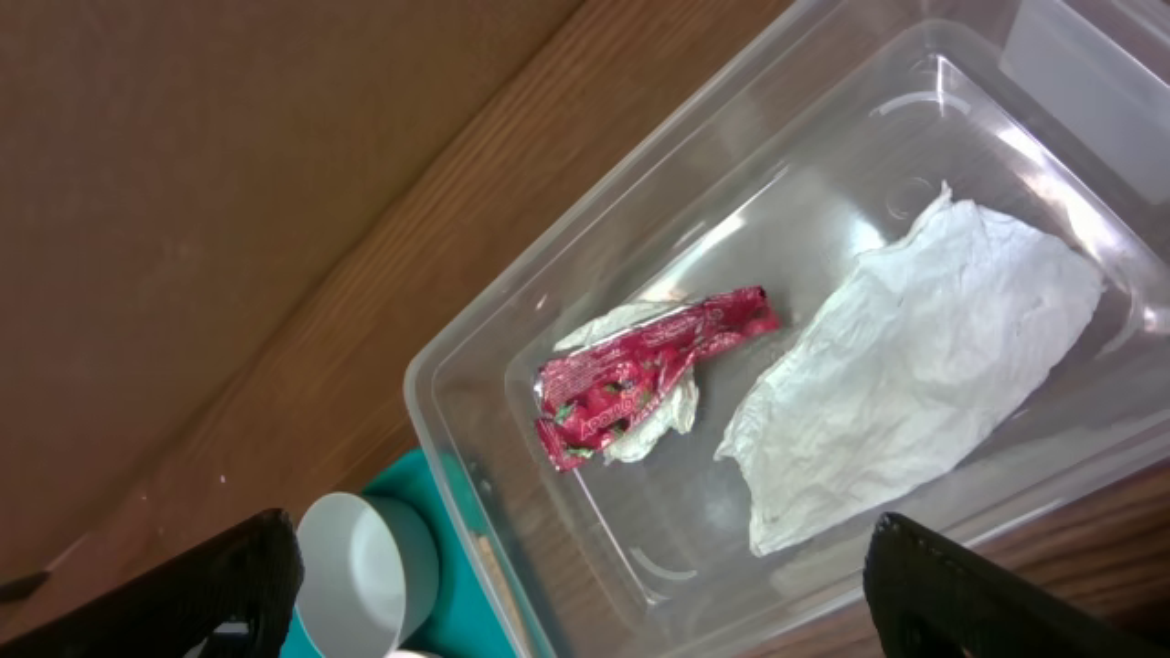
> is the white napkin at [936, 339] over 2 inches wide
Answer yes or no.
yes
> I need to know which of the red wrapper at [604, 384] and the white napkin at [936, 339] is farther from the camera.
the red wrapper
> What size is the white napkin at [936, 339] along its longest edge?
7.1 inches
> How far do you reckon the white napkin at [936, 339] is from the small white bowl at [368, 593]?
16.9 inches
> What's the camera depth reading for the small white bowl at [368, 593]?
18.0 inches
